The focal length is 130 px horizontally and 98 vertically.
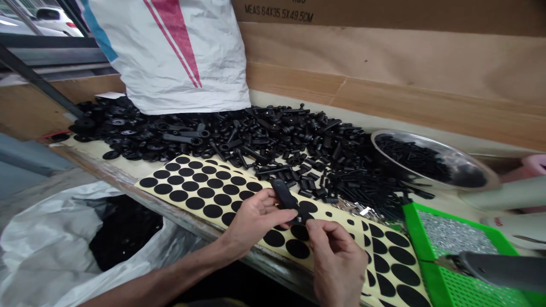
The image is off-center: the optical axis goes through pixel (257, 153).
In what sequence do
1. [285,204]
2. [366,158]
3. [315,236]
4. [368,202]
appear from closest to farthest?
[315,236], [285,204], [368,202], [366,158]

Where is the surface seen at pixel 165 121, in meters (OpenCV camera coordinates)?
(-0.284, -0.129, 0.410)

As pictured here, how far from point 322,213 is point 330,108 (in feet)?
1.56

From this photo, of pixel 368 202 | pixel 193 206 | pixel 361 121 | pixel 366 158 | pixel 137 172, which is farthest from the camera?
pixel 361 121

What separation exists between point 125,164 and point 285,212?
0.43 meters

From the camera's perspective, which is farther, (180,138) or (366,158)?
(366,158)

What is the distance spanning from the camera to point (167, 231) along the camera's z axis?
1.055 feet

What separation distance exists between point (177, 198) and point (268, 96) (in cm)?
57.7

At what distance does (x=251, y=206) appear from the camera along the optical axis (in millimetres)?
200

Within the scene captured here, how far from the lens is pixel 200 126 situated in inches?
16.13

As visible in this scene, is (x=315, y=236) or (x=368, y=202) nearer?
(x=315, y=236)

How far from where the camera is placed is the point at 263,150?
0.42 metres

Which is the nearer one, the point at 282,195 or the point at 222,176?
the point at 282,195

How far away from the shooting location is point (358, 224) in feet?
0.86

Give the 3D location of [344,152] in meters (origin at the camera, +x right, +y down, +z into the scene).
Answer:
(0.269, -0.004, 0.414)

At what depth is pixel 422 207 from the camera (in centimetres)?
28.7

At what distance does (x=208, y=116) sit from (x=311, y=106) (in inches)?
15.75

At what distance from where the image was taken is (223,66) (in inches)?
14.60

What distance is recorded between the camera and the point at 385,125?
1.558 ft

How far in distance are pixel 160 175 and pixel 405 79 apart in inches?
28.50

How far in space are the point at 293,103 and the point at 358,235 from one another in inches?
22.16

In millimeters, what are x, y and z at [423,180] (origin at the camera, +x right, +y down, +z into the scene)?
(429, 95, 346)

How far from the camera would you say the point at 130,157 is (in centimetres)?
35.0
